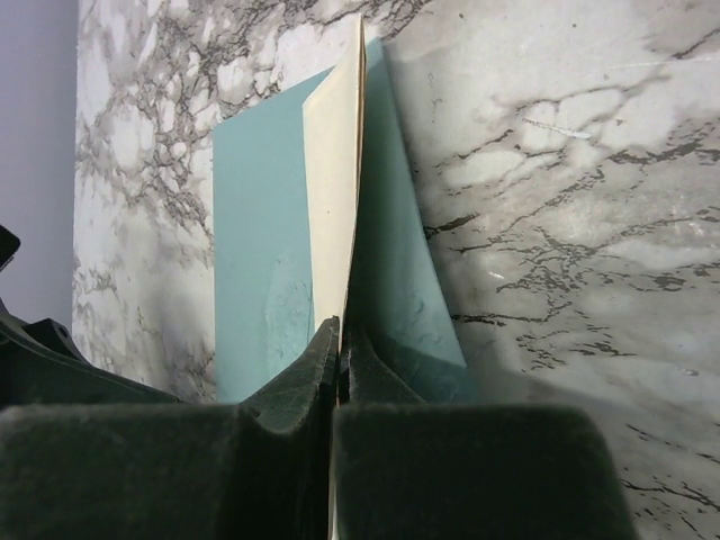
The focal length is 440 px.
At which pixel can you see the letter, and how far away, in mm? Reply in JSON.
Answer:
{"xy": [335, 191], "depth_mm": 152}

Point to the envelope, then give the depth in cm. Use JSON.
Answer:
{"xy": [257, 235], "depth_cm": 20.5}

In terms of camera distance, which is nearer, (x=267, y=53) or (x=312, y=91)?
(x=312, y=91)

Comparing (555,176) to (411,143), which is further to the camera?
(411,143)

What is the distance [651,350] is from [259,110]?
182 mm

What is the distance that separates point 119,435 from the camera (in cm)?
3.3

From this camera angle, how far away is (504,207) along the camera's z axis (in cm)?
11.7

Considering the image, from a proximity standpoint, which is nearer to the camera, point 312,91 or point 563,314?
point 563,314

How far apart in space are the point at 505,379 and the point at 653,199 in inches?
2.18

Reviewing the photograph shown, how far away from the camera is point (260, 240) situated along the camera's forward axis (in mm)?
203

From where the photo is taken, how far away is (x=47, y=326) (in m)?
0.268

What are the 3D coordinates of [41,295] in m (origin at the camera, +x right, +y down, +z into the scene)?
(-0.395, 0.027, 0.533)

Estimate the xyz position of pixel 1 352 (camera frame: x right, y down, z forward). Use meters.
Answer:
(-0.170, 0.037, 0.205)

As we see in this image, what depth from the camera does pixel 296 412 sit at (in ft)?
0.248

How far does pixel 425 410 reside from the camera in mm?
34

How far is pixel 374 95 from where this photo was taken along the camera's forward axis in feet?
0.480

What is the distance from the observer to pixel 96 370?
212 millimetres

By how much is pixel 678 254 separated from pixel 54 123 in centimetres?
63.5

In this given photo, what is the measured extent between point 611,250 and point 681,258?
13 millimetres
